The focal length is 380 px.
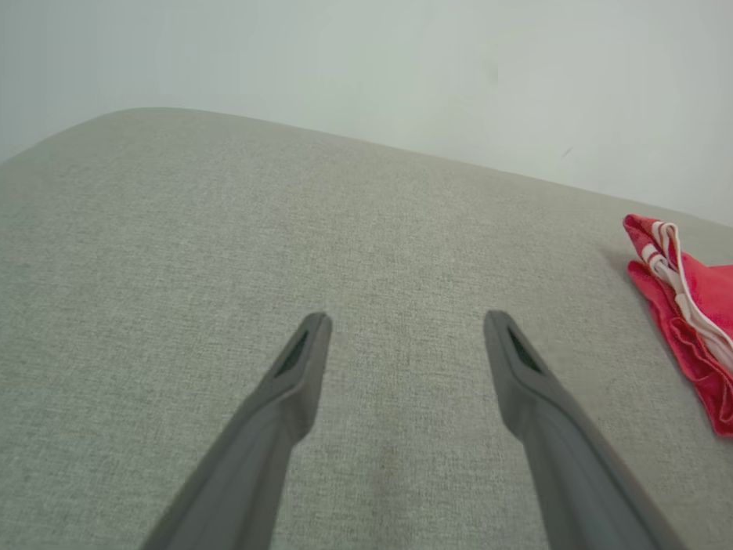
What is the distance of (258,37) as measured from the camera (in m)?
0.584

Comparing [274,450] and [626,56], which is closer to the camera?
[274,450]

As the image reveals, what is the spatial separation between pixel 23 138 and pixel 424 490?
0.916 meters

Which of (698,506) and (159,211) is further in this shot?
(159,211)

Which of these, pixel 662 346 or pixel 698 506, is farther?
pixel 662 346

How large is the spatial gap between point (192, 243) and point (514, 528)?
22.9 centimetres

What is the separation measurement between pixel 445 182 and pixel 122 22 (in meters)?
0.566

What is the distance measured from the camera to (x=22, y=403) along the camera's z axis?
16.0cm

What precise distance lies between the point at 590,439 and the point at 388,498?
0.113 meters

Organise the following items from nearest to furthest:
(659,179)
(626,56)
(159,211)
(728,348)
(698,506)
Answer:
(698,506), (728,348), (159,211), (626,56), (659,179)

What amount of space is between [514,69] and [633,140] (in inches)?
9.70

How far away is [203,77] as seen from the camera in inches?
24.54

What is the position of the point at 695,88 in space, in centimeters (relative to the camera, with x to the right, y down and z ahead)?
(52.7, -30.2, 56.1)

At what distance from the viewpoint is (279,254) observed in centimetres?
24.2

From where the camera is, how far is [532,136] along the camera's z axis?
0.625 m

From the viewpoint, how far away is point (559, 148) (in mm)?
631

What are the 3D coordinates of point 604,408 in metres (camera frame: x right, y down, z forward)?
(0.127, 0.071, 0.188)

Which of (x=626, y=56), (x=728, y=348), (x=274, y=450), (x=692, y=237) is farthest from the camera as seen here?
(x=626, y=56)

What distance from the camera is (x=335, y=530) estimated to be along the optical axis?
140 millimetres

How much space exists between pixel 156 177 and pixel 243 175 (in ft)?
0.209

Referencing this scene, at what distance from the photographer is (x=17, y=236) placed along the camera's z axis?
0.237 m

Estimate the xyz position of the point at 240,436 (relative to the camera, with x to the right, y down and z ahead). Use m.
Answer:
(-0.022, 0.029, 0.068)

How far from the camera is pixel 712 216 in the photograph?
673 mm
